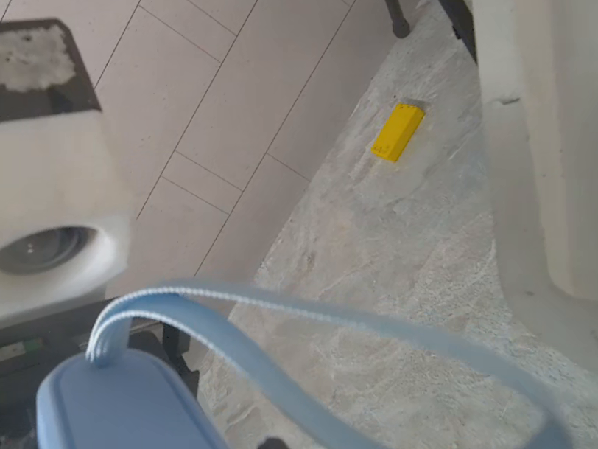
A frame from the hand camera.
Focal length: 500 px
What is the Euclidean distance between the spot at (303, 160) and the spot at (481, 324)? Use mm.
314
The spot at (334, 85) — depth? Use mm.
704
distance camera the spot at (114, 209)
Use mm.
84
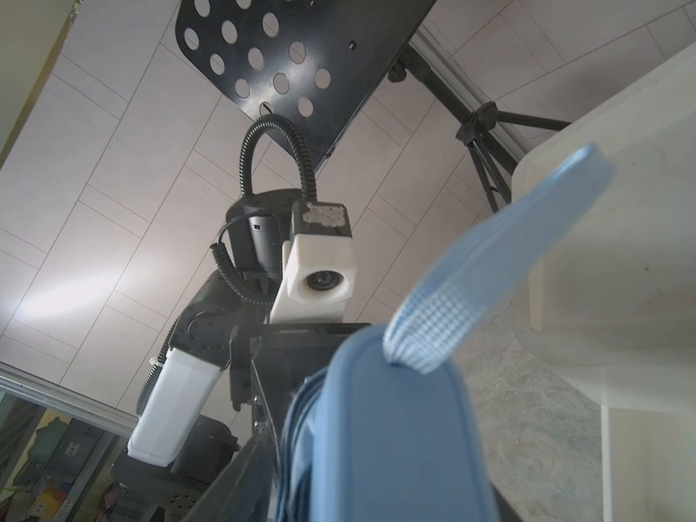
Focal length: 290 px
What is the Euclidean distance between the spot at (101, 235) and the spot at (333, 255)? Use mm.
697
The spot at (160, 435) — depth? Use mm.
330
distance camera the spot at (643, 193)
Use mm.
221
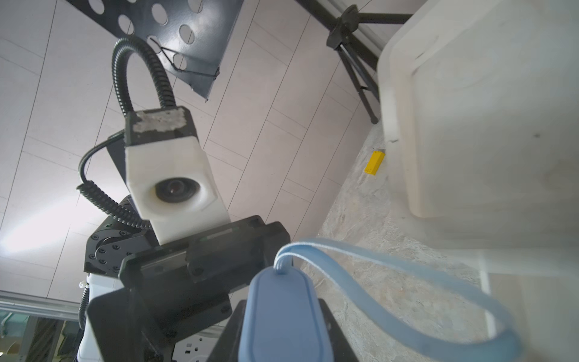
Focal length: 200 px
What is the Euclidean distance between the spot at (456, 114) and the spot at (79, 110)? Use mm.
728
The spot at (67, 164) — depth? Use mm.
518
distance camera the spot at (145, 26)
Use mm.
312
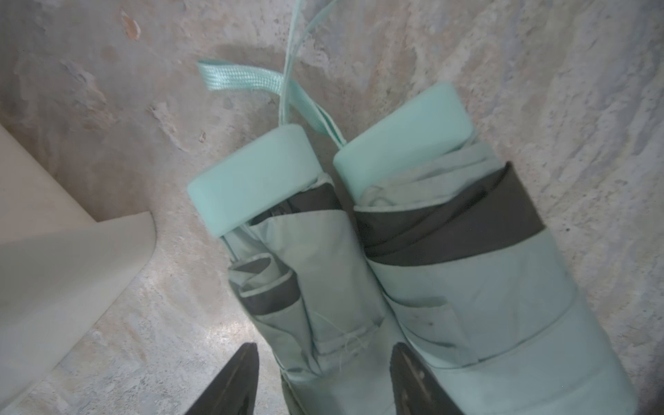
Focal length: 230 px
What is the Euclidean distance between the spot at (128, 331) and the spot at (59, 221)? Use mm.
73
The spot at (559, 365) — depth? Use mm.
92
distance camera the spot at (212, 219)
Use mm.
92
